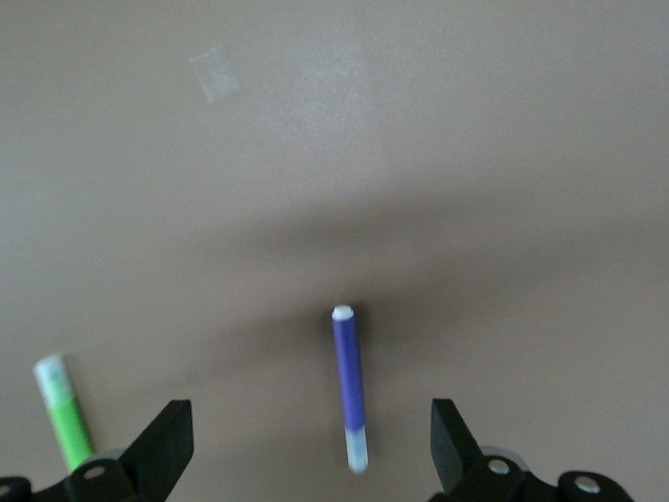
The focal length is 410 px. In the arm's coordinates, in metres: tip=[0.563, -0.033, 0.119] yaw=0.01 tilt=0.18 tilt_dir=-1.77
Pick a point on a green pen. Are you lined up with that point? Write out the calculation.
Green pen: pixel (61, 403)
Where the gripper would land: (329, 296)
Offset right in the image ~ -0.206 m
Offset up in the image ~ -0.082 m
Image right, in the arm's axes = (cos(yaw), sin(yaw)) = (cos(0.01), sin(0.01)) = (1.000, 0.010)
Image up, in the arm's axes = (-sin(yaw), cos(yaw)) = (-0.010, 1.000)
Move = offset right * image right + offset up * image up = -0.206 * (1.000, 0.010) + (-0.082) * (-0.010, 1.000) = (-0.205, -0.084) m
Goal = tip + move = (0.563, -0.033) + (-0.205, -0.084) = (0.358, -0.117) m
Length of the move = sqrt((-0.205)**2 + (-0.084)**2) = 0.222 m
Lined up (within 0.02 m)? 0.222 >= 0.02, so no
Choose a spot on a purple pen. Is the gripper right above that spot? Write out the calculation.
Purple pen: pixel (342, 314)
Where the gripper would land: (329, 296)
Offset right in the image ~ 0.009 m
Offset up in the image ~ -0.011 m
Image right, in the arm's axes = (cos(yaw), sin(yaw)) = (cos(0.01), sin(0.01)) = (1.000, 0.010)
Image up, in the arm's axes = (-sin(yaw), cos(yaw)) = (-0.010, 1.000)
Move = offset right * image right + offset up * image up = 0.009 * (1.000, 0.010) + (-0.011) * (-0.010, 1.000) = (0.009, -0.011) m
Goal = tip + move = (0.563, -0.033) + (0.009, -0.011) = (0.572, -0.044) m
Length of the move = sqrt(0.009**2 + (-0.011)**2) = 0.014 m
Lined up (within 0.02 m)? 0.014 < 0.02, so yes
